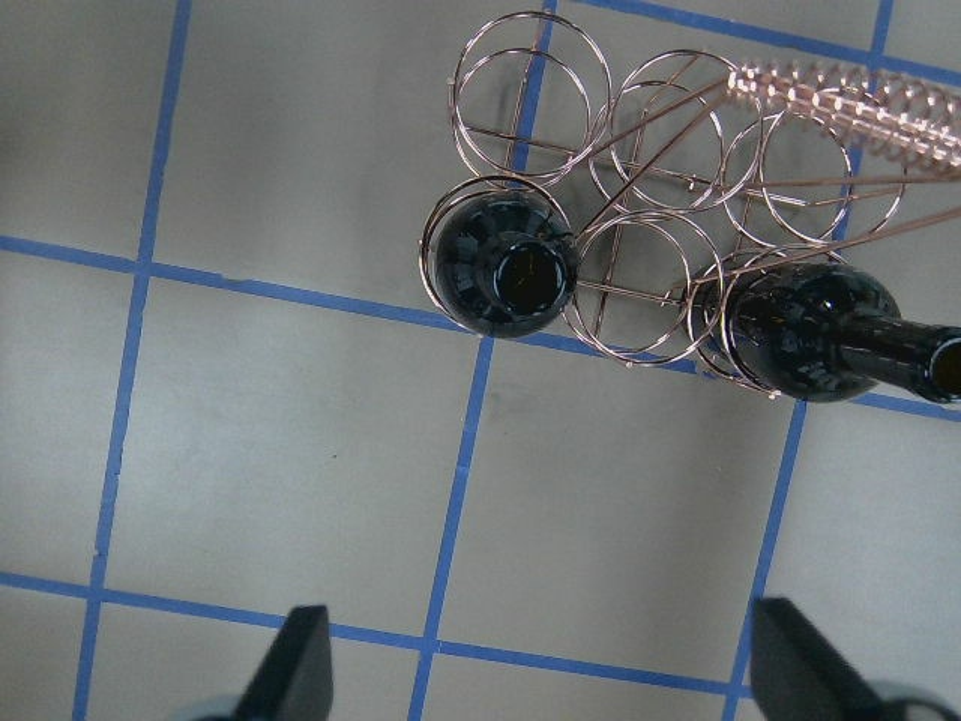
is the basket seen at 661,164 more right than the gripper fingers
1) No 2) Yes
2) Yes
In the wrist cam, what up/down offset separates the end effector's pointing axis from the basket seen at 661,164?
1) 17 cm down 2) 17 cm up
2) 17 cm up
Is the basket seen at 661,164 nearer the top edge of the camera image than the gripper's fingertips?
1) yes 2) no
1) yes
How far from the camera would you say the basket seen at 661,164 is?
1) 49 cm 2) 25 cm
1) 49 cm
